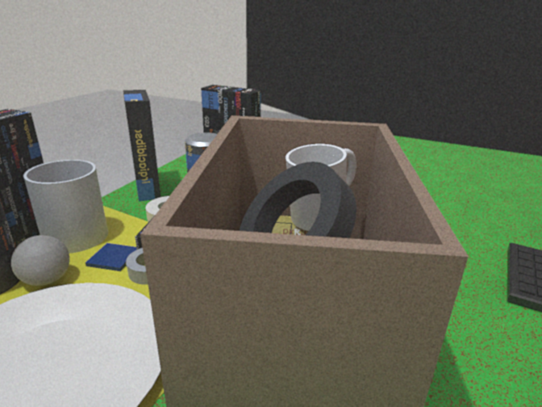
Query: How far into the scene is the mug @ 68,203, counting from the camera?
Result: 49.2 cm
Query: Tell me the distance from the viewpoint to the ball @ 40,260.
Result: 43.2 cm
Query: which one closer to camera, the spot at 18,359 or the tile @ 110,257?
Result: the spot at 18,359
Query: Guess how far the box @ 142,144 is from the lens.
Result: 62.1 cm
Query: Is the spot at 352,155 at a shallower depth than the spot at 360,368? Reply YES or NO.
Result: NO
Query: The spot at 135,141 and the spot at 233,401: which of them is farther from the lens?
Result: the spot at 135,141
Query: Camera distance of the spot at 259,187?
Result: 54.2 cm
